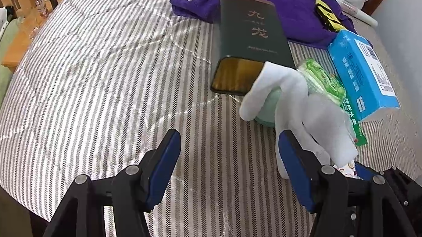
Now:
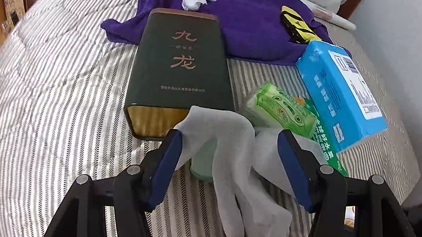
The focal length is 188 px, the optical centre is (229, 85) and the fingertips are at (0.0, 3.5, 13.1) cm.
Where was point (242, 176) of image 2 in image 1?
[298, 119]
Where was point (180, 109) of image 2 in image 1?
[261, 62]
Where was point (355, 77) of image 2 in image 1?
[375, 62]
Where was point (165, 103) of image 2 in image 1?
[251, 57]
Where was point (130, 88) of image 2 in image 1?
[224, 46]
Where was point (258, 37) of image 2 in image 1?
[298, 23]
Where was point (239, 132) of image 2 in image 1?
[297, 85]
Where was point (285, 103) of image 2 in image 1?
[325, 73]
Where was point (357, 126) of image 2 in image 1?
[375, 99]
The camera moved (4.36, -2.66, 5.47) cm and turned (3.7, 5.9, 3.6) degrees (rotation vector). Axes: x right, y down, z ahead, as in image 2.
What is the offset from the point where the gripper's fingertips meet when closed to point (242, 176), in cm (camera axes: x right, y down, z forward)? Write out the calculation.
Same point in image 1: (298, 119)
Lens distortion: too large to triangulate
Depth ≈ 13.0 cm
Right of the camera ≈ 1.0 cm
Down from the camera ≈ 7.0 cm
From the fingertips = (right, down, depth) − fingertips = (1.0, 7.0, 13.0) − (0.0, 3.5, 13.1) = (1.0, 3.5, -0.1) cm
If I closed now, would that point be between the fingertips? no
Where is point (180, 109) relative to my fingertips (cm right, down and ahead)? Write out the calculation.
Same point in image 1: (261, 62)
Lens distortion: small
Corrected for the turn = (261, 62) rotated by (-3.7, -5.9, -3.6) degrees = (240, 73)
Shift in x = 240 − 180 = 60 px
Pixels from centre = 240 − 229 = 11 px
Depth = (focal length × move right − pixels from centre × move ahead) / shift = (188 × 4.36 − 11 × 5.47) / 60 = (819.68 − 60.17) / 60 = 759.51 / 60 = 12.7 cm
Right of the camera ≈ -3.5 cm
Down from the camera ≈ 1.7 cm
From the fingertips = (right, down, depth) − fingertips = (-3.5, 1.7, 12.7) − (0.0, 3.5, 13.1) = (-3.5, -1.8, -0.4) cm
If I closed now, would that point be between the fingertips? maybe
